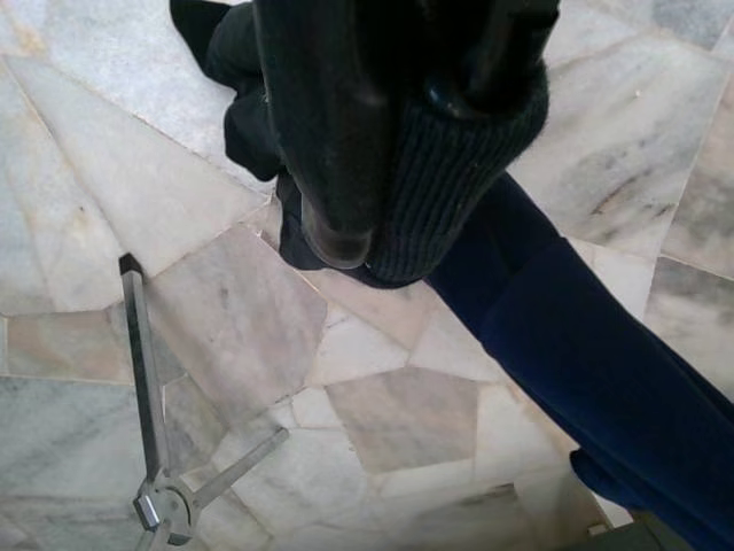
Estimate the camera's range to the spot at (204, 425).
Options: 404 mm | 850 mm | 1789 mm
850 mm
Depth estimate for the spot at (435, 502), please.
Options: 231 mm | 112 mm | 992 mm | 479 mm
992 mm
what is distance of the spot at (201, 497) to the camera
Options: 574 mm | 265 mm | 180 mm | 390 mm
574 mm
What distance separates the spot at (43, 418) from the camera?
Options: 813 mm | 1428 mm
813 mm
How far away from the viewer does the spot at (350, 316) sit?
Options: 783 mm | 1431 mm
783 mm
